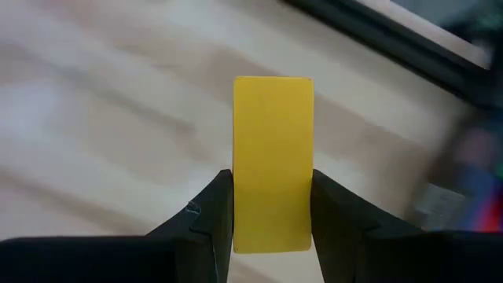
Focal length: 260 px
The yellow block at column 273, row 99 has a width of 2.9 centimetres.
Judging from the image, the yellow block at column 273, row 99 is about 6.4 centimetres long.
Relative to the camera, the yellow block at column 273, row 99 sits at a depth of 9.1 centimetres.
